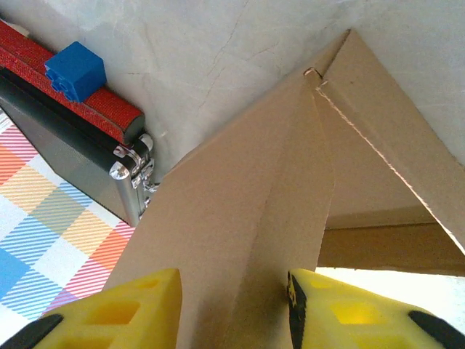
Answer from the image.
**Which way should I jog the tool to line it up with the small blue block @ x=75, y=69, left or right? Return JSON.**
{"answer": "left"}

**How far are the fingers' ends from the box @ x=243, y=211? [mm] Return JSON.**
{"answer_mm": 26}

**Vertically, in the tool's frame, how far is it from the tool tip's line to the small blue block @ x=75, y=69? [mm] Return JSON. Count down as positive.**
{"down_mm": -45}

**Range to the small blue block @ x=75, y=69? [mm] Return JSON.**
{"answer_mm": 256}

